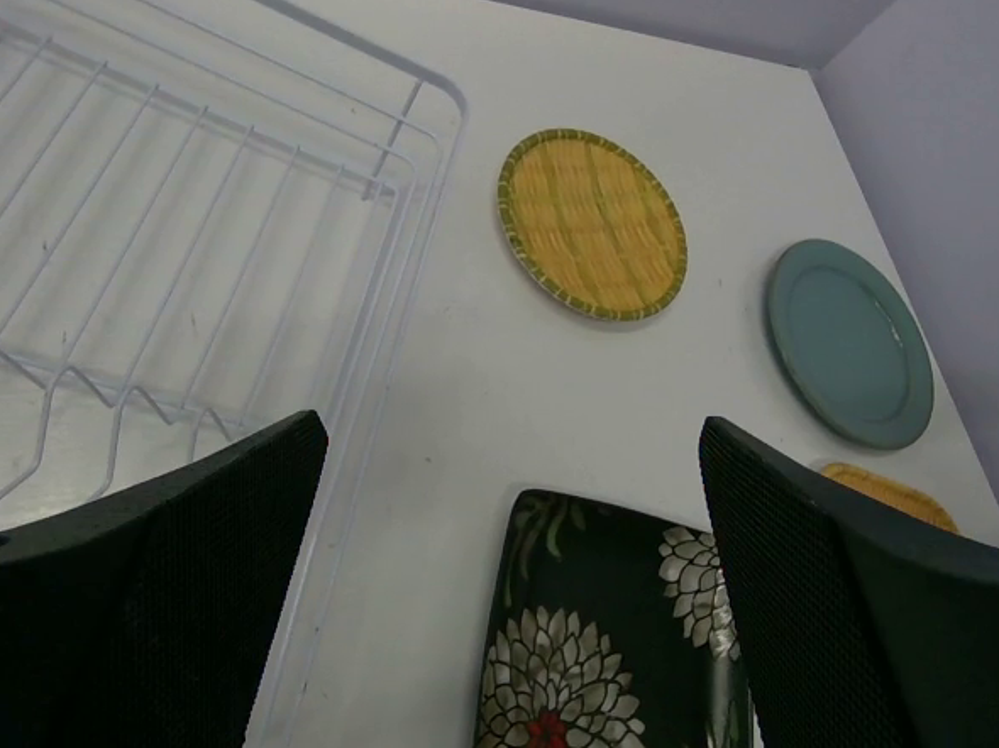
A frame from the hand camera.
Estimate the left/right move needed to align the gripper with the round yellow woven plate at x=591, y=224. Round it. 2 inches right
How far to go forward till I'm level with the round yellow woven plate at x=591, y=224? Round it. 14 inches
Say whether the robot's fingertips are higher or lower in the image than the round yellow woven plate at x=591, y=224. lower
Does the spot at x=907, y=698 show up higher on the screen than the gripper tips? no
